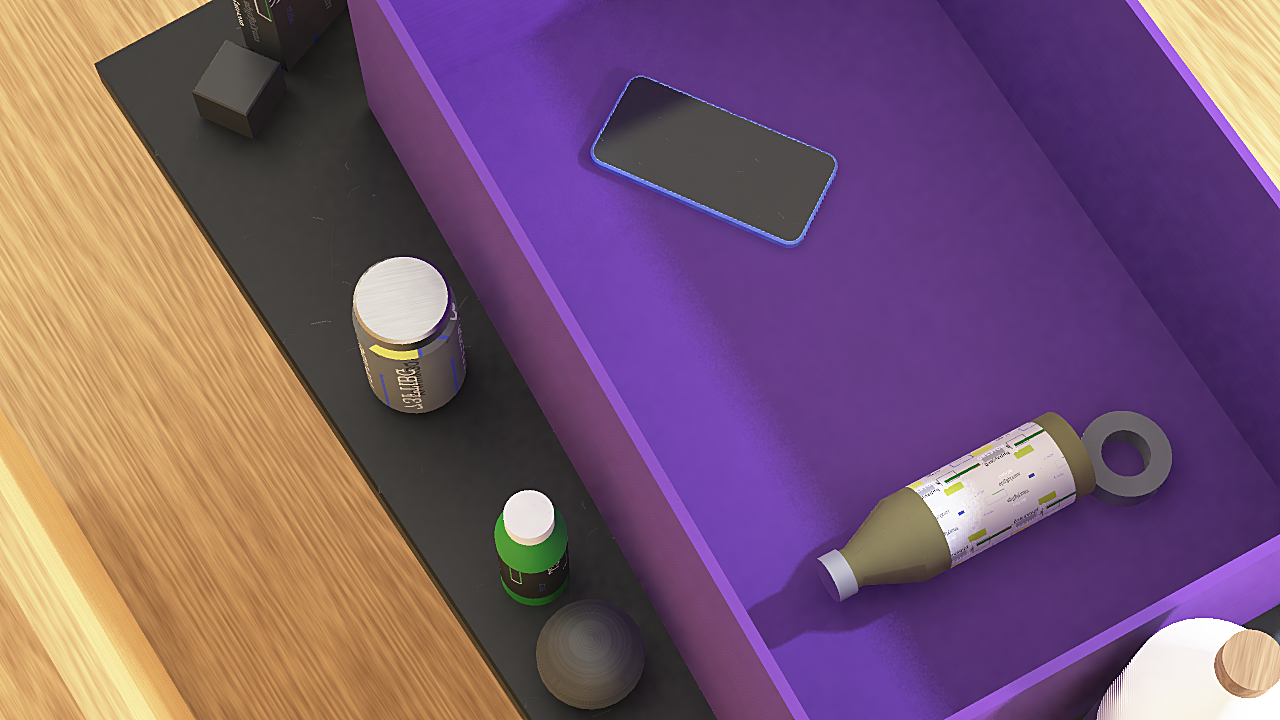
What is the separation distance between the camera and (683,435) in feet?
4.64

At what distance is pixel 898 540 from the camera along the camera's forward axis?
1.33 m

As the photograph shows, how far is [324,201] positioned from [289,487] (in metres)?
0.66

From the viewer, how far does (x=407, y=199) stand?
1484 mm

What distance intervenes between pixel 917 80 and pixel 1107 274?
0.632 ft

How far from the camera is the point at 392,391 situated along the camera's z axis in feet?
4.55

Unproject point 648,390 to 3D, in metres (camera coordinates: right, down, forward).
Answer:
(0.006, 0.020, 1.427)

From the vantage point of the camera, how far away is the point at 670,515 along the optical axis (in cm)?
117.8

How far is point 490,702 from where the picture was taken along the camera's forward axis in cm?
200.3

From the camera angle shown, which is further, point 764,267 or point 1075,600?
point 764,267

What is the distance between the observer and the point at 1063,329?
1.45m

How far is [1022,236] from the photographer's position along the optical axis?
4.837 ft

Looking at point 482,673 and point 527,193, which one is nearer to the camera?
point 527,193

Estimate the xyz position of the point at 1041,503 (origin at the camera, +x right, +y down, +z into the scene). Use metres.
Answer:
(0.250, 0.089, 1.351)

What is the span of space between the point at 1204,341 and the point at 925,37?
0.30 metres

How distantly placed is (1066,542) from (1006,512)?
0.225 ft

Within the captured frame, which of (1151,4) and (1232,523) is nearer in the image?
(1232,523)

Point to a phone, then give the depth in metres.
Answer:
(714, 161), 1.485 metres
